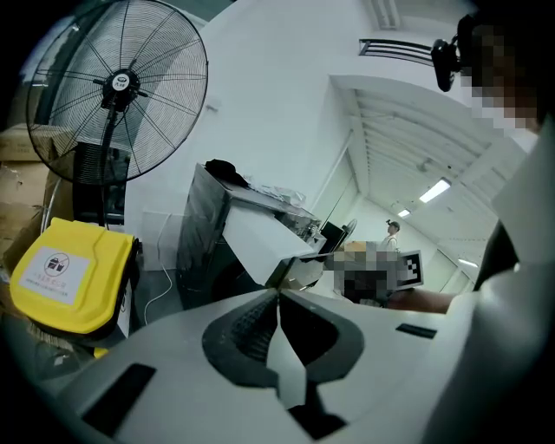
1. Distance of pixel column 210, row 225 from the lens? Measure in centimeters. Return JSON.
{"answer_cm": 37.8}
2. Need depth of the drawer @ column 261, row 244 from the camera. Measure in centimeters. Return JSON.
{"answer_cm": 25.6}
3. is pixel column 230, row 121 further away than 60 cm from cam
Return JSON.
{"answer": true}
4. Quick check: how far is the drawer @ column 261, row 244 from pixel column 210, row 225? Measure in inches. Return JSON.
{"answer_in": 8.5}
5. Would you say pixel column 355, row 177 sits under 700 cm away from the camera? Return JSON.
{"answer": true}
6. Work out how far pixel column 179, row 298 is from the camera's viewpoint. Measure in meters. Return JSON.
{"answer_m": 0.700}
